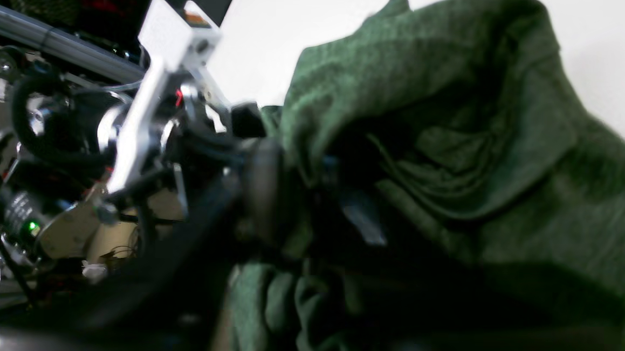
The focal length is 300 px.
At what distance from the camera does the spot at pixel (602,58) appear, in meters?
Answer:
Approx. 0.110 m.
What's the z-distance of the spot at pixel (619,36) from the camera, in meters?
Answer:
Approx. 0.108 m.
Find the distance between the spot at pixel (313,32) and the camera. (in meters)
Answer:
Approx. 0.239 m.
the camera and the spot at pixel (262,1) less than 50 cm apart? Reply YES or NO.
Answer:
YES.
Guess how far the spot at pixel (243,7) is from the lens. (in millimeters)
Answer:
Approx. 334 mm.
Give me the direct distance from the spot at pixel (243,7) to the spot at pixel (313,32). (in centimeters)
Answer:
Approx. 14.5 cm.
